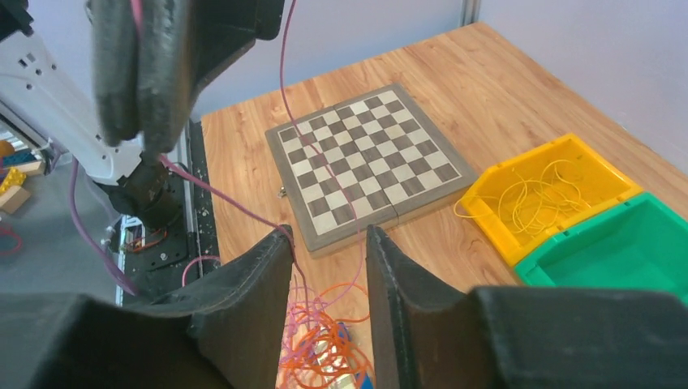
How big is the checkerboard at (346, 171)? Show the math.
Actual span ≈ 28.7 cm
Opposite edges: (287, 195), (442, 134)
Apparent span = √((442 − 287)² + (195 − 134)²) = 167 px
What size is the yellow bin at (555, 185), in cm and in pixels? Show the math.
Actual span ≈ 18.4 cm
Opposite edges: (481, 228), (603, 158)
Apparent span = √((603 − 481)² + (228 − 158)²) = 141 px
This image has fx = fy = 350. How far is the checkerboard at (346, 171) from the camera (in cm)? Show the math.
Distance = focal length × actual span / apparent span = 350 × 28.7 / 167 = 60.1 cm
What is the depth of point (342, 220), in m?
0.531
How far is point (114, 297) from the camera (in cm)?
53.4
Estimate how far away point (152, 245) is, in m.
0.576
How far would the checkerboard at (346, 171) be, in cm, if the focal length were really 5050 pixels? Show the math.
Distance = focal length × actual span / apparent span = 5050 × 28.7 / 167 = 867.9 cm
